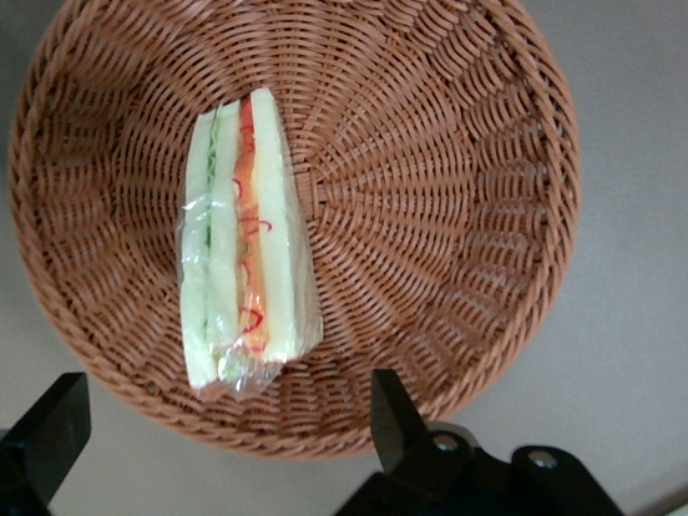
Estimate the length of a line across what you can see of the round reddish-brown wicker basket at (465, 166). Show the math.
Real size ≈ 29.0 cm
Edges: (10, 187), (578, 187)
Size in pixels = 578 - 10 = 568 px
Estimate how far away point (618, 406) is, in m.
0.324
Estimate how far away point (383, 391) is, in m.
0.133
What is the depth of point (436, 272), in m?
0.293
